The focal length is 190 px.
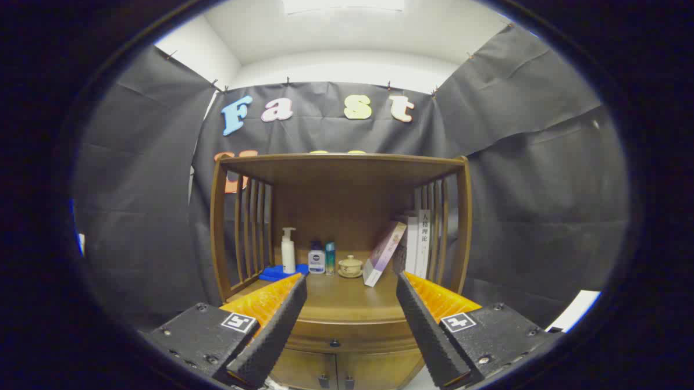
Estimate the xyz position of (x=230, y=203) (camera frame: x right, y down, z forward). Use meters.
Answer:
(-0.687, 0.052, 0.943)

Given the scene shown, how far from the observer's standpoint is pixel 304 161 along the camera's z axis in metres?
0.37

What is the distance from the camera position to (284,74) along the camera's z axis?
119.0 cm

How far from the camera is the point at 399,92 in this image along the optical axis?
124.8 cm

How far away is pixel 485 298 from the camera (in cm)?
60.7

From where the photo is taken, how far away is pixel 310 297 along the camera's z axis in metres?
0.41

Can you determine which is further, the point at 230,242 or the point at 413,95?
the point at 413,95

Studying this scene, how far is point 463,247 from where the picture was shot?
324 millimetres

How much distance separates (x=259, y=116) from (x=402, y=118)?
100.6 centimetres

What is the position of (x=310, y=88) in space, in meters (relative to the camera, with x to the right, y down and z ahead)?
(-0.282, -0.937, 1.183)

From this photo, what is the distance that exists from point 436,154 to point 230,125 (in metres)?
1.48

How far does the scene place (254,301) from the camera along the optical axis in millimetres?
87

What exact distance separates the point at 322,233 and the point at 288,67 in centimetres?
162.4

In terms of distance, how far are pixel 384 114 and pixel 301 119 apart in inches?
22.78

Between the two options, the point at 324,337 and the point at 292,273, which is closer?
the point at 324,337

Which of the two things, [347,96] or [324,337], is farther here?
[347,96]

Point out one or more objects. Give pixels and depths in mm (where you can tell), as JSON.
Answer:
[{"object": "lidded cup", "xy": [349, 267], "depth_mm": 577}, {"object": "countertop", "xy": [348, 298], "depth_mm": 423}, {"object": "drawer", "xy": [348, 342]}, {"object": "cabinet", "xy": [340, 221], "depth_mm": 672}, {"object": "top shelf", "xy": [340, 164], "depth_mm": 391}]

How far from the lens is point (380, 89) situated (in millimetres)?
1237
